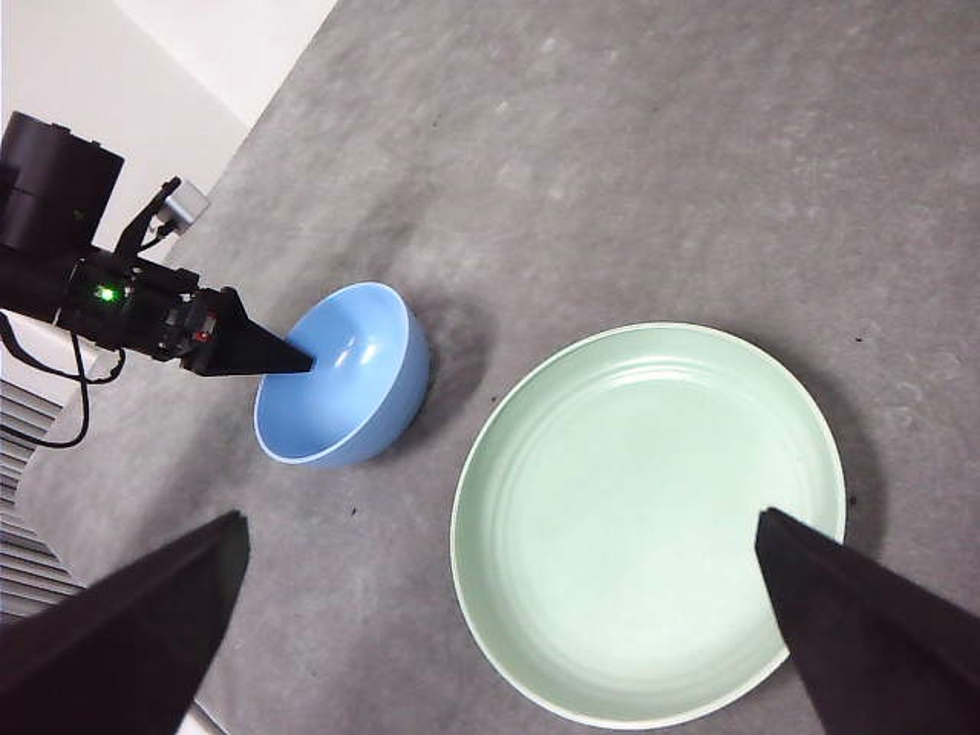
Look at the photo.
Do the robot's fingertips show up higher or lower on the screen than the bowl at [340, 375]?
The robot's fingertips are lower in the photo.
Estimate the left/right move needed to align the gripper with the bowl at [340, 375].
It's 12.0 centimeters left.
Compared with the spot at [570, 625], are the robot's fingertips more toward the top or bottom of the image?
The robot's fingertips are closer to the top edge than the spot at [570, 625].
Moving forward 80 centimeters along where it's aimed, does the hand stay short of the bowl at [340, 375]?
Nope.
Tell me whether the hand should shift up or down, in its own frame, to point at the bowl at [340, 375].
To aim directly at the bowl at [340, 375], the end effector must shift, in its own frame, down.
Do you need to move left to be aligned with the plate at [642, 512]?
Nope.
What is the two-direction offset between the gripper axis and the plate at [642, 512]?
It's 7.1 centimeters right and 12.4 centimeters down in the gripper's frame.
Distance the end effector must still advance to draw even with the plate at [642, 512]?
Approximately 19.6 centimeters.
